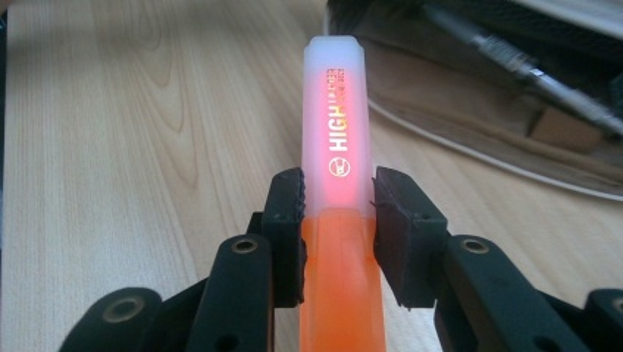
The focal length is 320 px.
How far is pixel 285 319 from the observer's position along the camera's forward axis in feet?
0.451

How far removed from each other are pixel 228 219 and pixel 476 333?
0.423 ft

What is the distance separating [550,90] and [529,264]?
97 mm

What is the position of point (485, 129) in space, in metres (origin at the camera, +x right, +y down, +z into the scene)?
(0.092, -0.024, 0.168)

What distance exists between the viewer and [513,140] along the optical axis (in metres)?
0.163

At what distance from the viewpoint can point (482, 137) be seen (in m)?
0.169

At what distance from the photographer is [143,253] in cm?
15.6

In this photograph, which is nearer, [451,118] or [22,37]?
[451,118]

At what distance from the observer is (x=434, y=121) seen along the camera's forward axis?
174 millimetres

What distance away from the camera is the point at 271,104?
194mm

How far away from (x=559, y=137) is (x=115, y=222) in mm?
230

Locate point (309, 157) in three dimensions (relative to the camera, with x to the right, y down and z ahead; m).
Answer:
(-0.001, -0.005, 0.092)

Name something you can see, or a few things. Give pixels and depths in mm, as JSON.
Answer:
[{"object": "orange highlighter", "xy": [338, 220], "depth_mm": 81}]

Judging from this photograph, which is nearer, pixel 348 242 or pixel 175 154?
pixel 348 242

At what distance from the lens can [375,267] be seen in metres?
0.080

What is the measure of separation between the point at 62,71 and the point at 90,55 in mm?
21

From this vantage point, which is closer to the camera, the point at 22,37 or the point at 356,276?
the point at 356,276

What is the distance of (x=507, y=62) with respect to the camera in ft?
0.591
